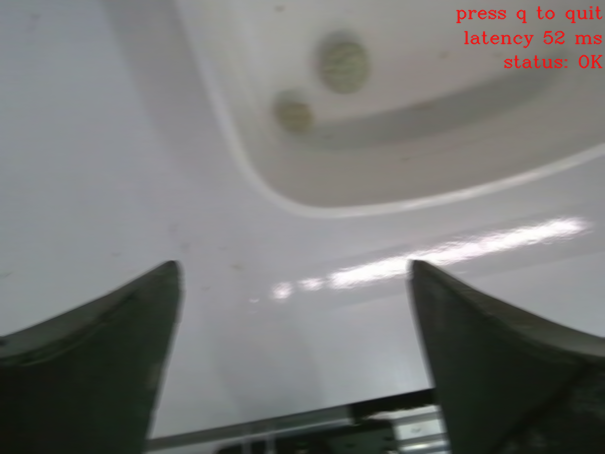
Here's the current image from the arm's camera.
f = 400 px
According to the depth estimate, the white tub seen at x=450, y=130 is 306mm from the camera.
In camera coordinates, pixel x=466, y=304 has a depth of 100mm.
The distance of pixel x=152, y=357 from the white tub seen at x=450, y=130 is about 271mm.
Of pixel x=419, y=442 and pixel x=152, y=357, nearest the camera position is pixel x=152, y=357.
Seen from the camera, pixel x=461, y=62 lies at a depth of 291mm.
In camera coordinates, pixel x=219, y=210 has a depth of 341mm.
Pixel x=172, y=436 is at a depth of 430mm.
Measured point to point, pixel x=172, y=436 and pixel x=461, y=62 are 459mm apart.
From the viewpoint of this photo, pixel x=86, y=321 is 89mm away.
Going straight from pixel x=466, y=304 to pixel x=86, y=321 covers 91mm.
